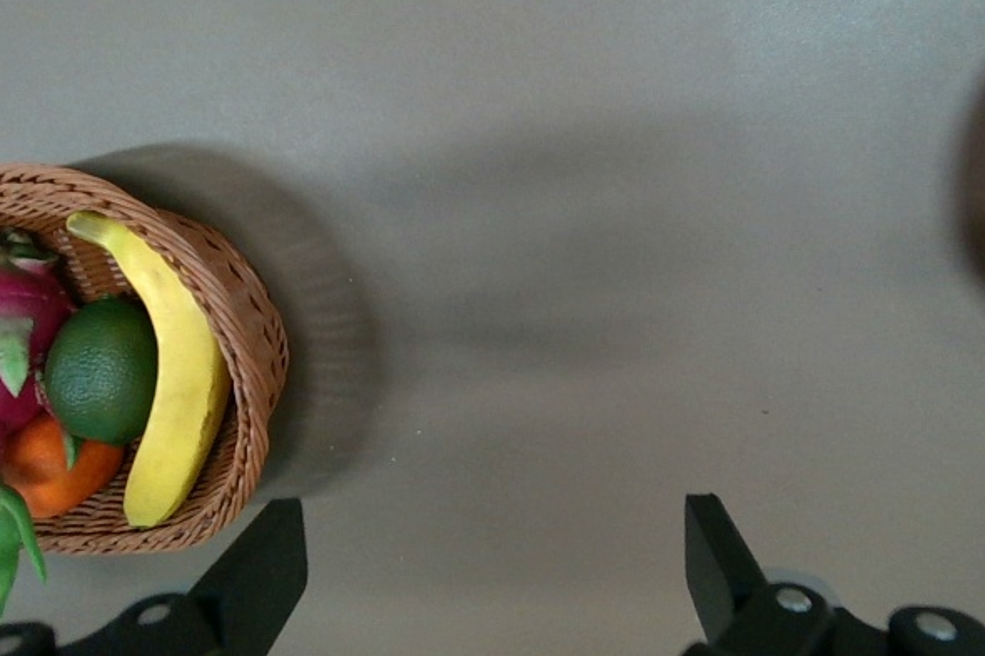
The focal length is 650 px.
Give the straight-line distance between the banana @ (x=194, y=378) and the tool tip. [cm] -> ~27.3 centimetres.
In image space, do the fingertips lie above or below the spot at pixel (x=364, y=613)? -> Above.
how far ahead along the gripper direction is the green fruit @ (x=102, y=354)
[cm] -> ~20.2 centimetres.
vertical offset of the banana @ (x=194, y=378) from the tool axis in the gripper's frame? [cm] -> 2.3 centimetres down.
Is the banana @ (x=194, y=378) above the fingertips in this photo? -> Yes.
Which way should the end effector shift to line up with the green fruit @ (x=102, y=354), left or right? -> Left.
